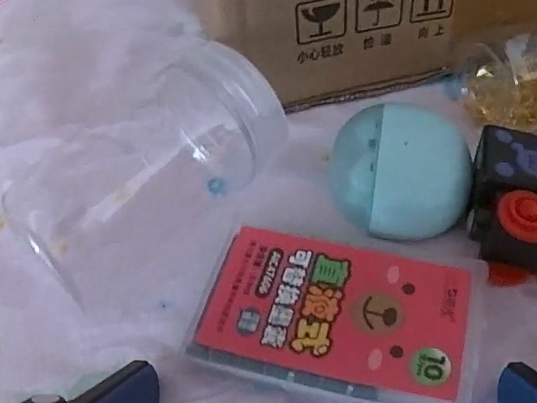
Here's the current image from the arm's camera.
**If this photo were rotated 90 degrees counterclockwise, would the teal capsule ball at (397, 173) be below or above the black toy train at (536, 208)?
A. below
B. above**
A. below

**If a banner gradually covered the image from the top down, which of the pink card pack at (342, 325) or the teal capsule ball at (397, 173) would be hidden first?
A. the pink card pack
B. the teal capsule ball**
B. the teal capsule ball

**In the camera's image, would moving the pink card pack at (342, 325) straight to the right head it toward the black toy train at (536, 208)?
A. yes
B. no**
A. yes

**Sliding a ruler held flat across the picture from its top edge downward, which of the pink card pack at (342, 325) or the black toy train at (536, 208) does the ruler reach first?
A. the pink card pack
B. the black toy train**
B. the black toy train

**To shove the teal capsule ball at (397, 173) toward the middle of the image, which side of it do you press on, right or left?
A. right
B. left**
A. right

